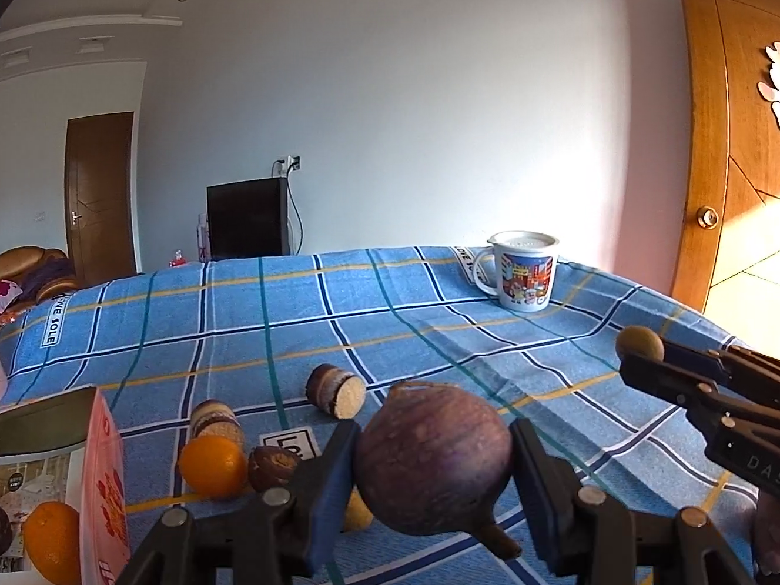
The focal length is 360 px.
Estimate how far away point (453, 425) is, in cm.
9.5
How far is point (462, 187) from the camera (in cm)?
123.1
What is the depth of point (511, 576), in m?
0.138
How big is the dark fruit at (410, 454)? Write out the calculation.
True size ≈ 4.5 cm
Edge pixels: (357, 441), (508, 480)
Size in pixels = sqrt((508 - 357)^2 + (480 - 441)^2) = 156 px
